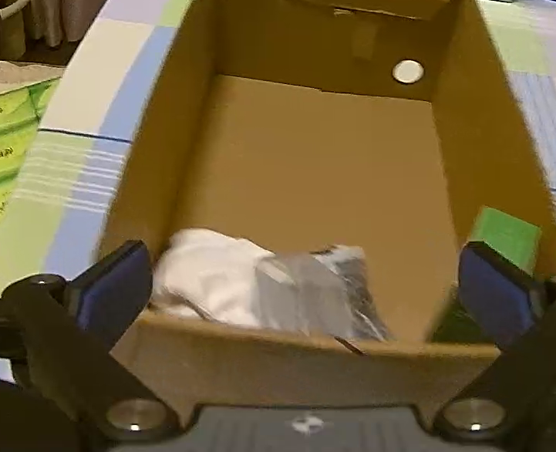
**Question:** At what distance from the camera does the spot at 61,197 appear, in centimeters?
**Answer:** 42 cm

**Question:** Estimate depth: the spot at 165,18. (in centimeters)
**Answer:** 58 cm

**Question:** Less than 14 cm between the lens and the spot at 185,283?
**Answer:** no

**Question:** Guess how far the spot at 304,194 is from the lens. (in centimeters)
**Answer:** 44 cm

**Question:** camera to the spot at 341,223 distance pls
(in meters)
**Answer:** 0.43 m

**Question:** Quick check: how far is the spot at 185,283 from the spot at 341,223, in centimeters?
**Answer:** 15 cm

